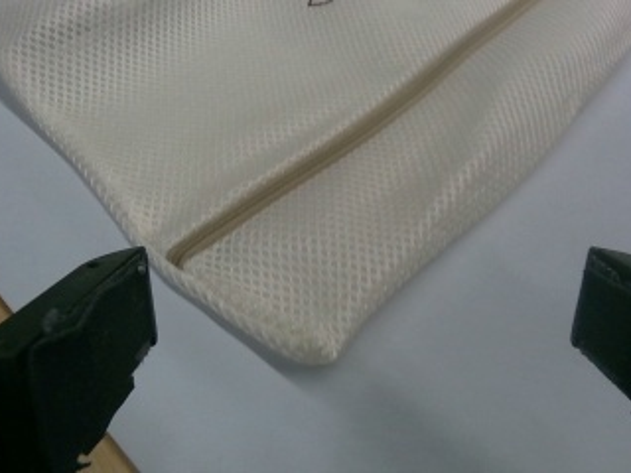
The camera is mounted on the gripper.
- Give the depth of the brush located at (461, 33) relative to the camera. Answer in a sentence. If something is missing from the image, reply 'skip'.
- skip
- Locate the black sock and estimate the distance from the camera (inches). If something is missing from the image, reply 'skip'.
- skip
